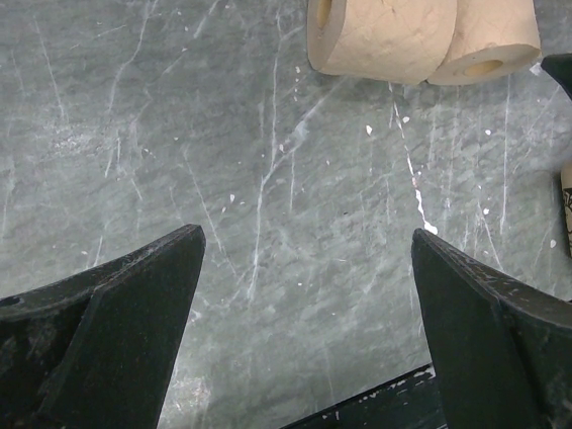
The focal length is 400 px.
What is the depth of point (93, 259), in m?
0.32
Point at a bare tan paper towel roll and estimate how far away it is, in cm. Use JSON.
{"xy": [382, 3], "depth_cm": 32.3}
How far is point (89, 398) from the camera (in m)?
0.08
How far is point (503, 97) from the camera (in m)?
0.48
